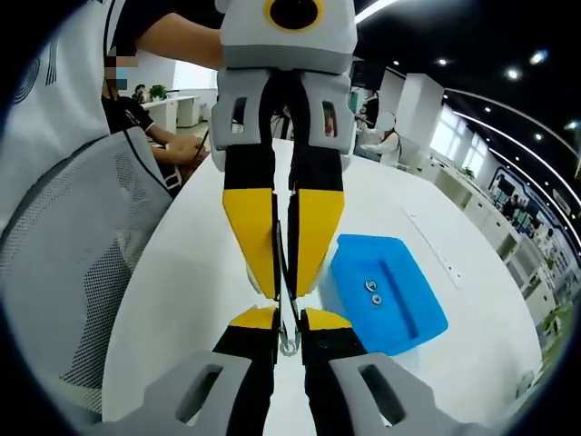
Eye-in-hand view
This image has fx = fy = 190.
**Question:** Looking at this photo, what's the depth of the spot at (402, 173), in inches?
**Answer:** About 34.7 inches.

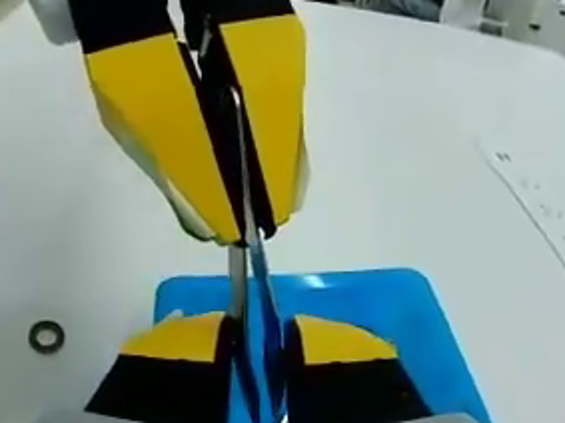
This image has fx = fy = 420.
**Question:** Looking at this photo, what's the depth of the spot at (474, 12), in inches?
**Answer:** About 72.2 inches.

